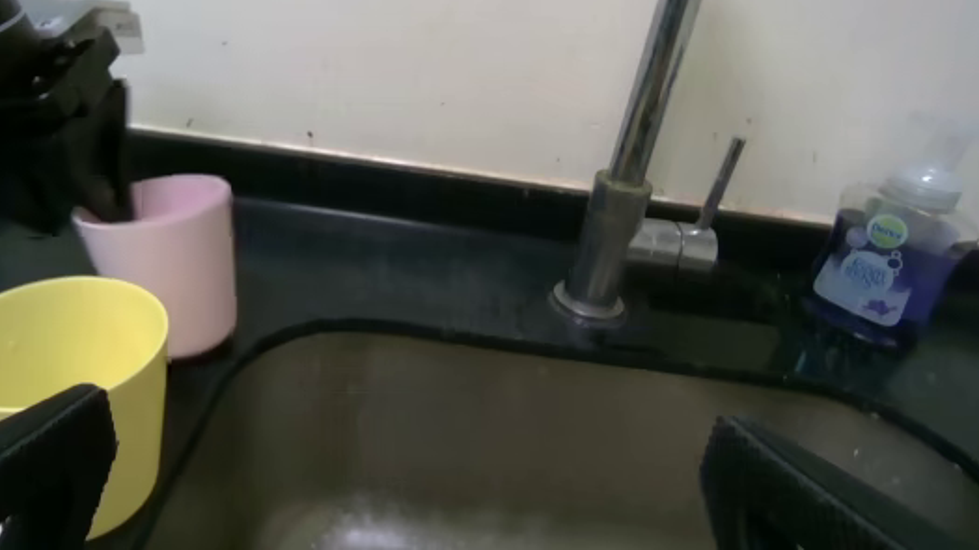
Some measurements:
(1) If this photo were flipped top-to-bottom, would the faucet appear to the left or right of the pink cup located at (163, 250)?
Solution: right
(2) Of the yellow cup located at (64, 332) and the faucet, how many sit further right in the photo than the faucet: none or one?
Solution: none
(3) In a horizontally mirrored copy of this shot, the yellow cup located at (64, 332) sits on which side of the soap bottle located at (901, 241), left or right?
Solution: right
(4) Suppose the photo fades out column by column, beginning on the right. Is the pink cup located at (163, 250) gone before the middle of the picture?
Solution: no
